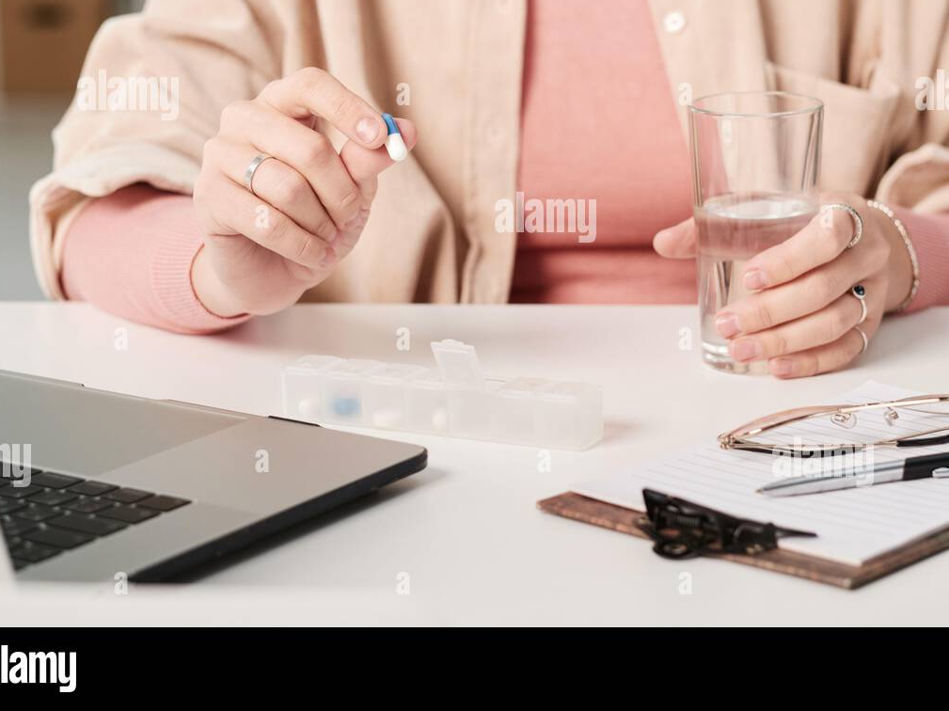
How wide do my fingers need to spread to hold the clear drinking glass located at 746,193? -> 6.5 centimeters.
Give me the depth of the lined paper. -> 89.1 centimeters.
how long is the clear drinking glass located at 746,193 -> 15.0 centimeters.
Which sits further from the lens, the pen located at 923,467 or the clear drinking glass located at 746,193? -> The clear drinking glass.
